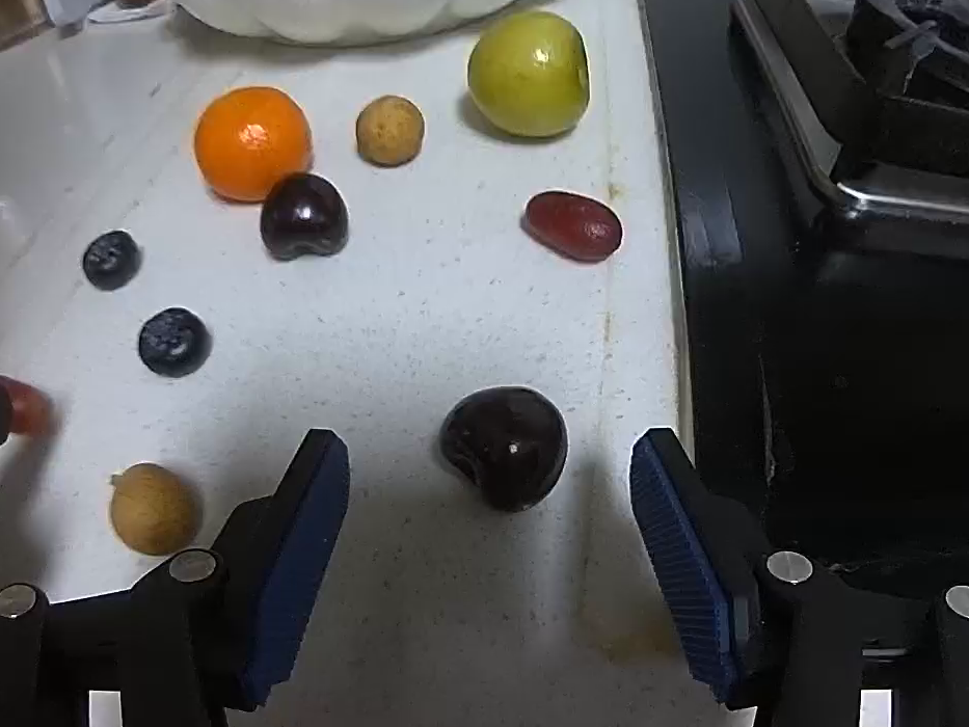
The true width of the dark cherry at (504, 448) is twenty-nine millimetres.
The depth of the dark cherry at (504, 448) is one hundred thirty-seven millimetres.
